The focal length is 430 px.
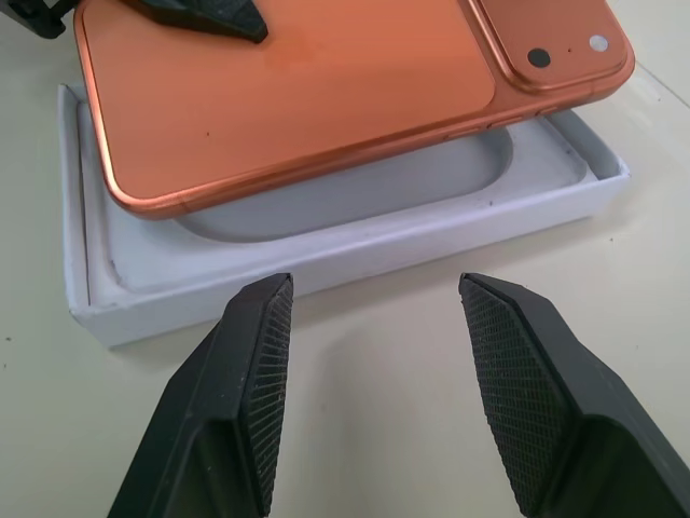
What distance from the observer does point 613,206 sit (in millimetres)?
166

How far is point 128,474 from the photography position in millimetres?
55

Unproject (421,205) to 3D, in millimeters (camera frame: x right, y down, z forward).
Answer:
(29, -19, 155)

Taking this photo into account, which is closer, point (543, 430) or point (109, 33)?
point (543, 430)

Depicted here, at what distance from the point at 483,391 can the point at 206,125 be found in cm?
10.2

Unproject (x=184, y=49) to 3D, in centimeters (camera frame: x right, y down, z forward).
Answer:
(-4.7, -6.3, 12.8)

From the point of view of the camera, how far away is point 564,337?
68 millimetres

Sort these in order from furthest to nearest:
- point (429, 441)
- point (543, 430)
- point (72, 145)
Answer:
point (72, 145) > point (429, 441) > point (543, 430)

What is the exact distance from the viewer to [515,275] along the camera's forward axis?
145 millimetres

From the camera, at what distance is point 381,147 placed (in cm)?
12.4

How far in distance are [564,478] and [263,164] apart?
9.8cm

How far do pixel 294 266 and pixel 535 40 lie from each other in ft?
0.352

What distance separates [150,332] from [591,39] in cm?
16.8

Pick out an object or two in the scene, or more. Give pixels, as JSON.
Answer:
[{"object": "white box", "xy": [345, 243]}]

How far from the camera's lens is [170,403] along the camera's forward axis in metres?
0.062

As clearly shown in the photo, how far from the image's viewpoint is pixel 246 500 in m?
0.065

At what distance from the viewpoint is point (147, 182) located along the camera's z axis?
11.4 centimetres

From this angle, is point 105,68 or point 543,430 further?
point 105,68
